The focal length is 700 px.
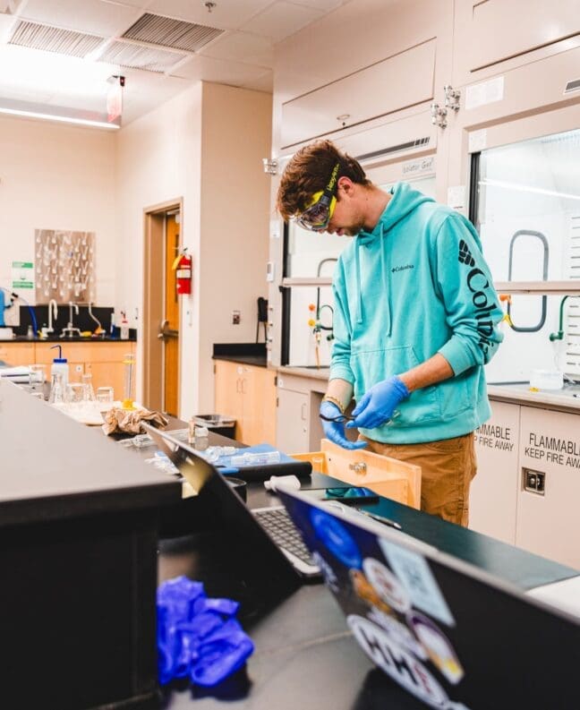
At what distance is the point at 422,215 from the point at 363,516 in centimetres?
95

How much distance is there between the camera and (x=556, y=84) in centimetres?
261

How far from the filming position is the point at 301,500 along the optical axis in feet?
2.13

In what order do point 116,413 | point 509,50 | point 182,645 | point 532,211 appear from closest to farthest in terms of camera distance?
1. point 182,645
2. point 116,413
3. point 509,50
4. point 532,211

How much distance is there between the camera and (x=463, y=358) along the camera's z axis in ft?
5.59

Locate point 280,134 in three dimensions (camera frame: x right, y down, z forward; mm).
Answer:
(-58, -1367, 4367)

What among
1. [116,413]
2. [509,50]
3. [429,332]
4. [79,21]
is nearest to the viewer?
[429,332]

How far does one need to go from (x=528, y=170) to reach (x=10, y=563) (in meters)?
3.09

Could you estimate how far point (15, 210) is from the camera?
645 centimetres

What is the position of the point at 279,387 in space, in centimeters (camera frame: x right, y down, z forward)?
(-6, 20, 438)

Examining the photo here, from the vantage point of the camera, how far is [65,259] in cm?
672

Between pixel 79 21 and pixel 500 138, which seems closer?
pixel 500 138

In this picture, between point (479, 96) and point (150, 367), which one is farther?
point (150, 367)

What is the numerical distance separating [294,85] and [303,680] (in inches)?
158

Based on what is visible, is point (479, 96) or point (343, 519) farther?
point (479, 96)

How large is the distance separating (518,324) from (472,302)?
70.9 inches

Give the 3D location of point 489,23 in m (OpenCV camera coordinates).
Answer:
(0.81, -1.35, 2.88)

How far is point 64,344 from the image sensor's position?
6.14m

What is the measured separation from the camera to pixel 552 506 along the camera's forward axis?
263 cm

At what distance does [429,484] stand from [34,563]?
1.33 meters

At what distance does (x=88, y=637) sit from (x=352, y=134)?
3.42 meters

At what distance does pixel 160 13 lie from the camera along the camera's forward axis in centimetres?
405

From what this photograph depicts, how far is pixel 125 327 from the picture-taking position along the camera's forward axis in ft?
21.8
